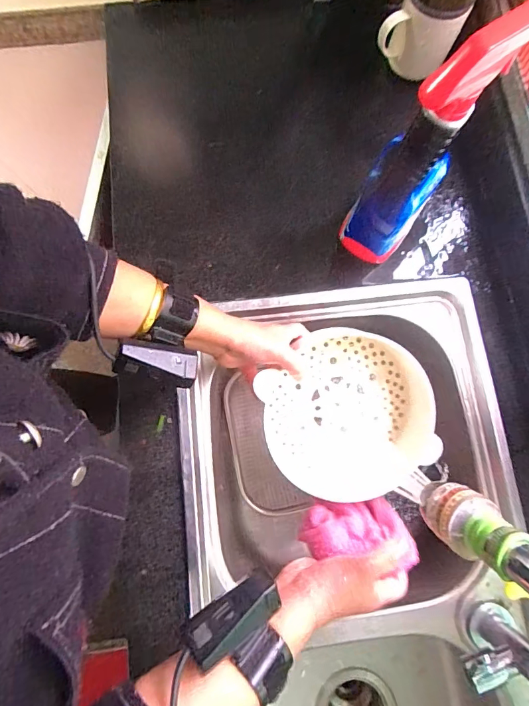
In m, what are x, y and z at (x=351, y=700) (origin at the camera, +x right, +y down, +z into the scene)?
(0.135, 0.533, 0.627)

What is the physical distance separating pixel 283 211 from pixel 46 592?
0.466m

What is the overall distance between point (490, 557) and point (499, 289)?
374mm

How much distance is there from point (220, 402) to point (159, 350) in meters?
0.243

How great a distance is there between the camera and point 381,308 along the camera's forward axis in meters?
0.504

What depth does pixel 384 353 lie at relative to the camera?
0.485 m

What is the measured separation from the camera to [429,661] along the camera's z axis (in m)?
0.559

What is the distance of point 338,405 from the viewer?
48.8cm

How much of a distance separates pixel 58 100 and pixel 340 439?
0.826 metres

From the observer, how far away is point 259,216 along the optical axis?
522 millimetres

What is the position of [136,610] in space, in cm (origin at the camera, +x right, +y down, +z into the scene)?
(-14.0, 28.1, 44.7)

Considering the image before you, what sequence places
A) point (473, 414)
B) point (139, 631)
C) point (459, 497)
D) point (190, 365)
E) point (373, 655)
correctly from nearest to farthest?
point (459, 497), point (190, 365), point (139, 631), point (473, 414), point (373, 655)

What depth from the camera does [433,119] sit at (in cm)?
29.9

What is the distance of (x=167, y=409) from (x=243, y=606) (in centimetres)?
24.5

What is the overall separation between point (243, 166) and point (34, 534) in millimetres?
494

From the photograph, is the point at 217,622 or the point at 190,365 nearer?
the point at 217,622

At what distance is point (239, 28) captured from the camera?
2.007 ft

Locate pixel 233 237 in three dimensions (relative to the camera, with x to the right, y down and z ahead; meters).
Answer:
(-0.041, -0.157, 0.515)

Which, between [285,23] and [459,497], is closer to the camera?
[459,497]

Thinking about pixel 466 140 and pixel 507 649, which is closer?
pixel 507 649

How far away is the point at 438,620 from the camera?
17.90 inches

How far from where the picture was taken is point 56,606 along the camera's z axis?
218 mm

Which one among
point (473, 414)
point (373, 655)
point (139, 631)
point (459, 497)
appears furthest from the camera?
point (373, 655)
